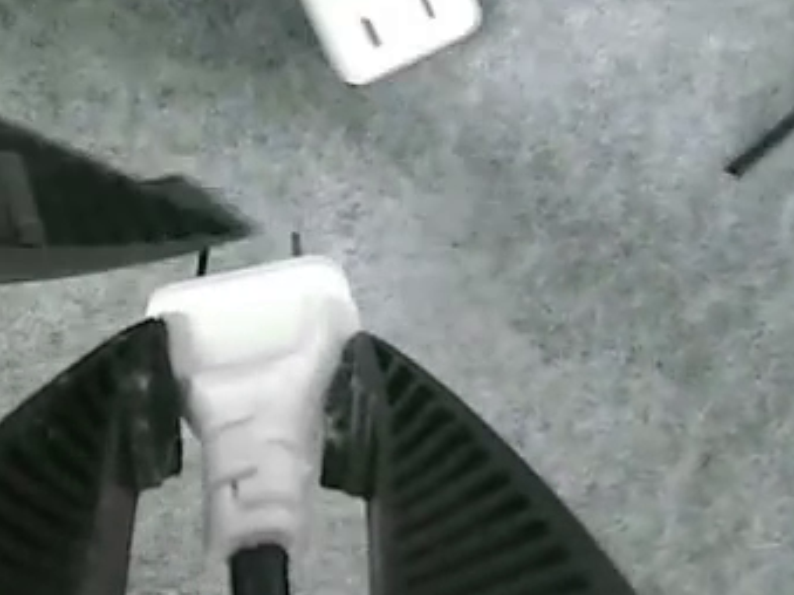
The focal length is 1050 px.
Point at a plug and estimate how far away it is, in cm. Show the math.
Position in the image: (249, 322)
Endpoints: (242, 271), (306, 522)
Size in the image = √((306 − 242)² + (522 − 271)²) = 259 px
Actual size ≈ 2.9 cm
Distance from the camera = focal length × actual size / size in the image = 1050 × 2.9 / 259 = 11.8 cm
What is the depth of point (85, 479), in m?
0.099
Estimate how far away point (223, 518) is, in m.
0.116
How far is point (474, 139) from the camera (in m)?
0.232
